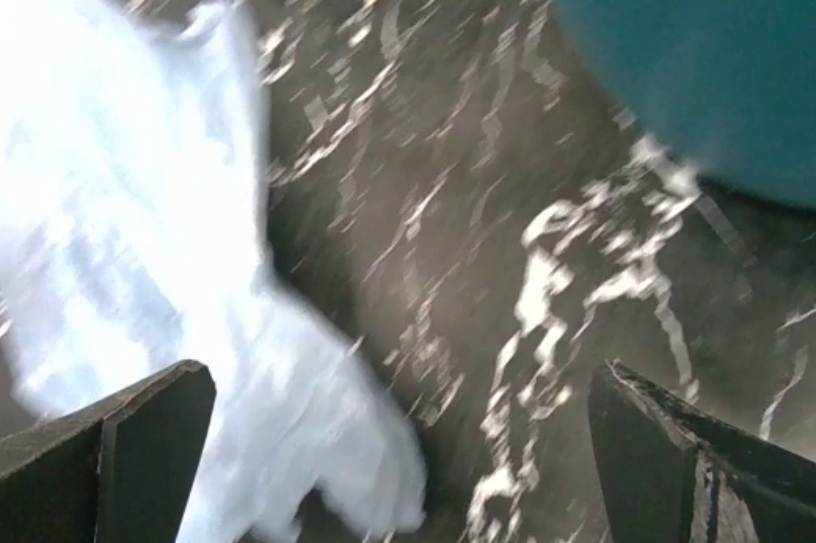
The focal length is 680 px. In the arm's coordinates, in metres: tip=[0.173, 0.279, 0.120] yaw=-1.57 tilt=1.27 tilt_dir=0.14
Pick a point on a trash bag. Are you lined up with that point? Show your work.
Trash bag: at (107, 104)
Spot straight below the gripper: (534, 446)
Error right in the image: about -0.160 m
Error up in the image: about 0.150 m
Image right, in the arm's axes = (cos(yaw), sin(yaw)) = (cos(-1.57), sin(-1.57)) = (0.001, -1.000)
Image up, in the arm's axes = (-sin(yaw), cos(yaw)) = (1.000, 0.001)
Move = error right * image right + error up * image up = -0.160 * (0.001, -1.000) + 0.150 * (1.000, 0.001) = (0.150, 0.160) m
New position = tip + move = (0.173, 0.279) + (0.150, 0.160) = (0.323, 0.439) m
Distance to move = sqrt(0.150^2 + 0.160^2) = 0.219 m
Lined up (within 0.02 m)? 0.219 >= 0.02, so no
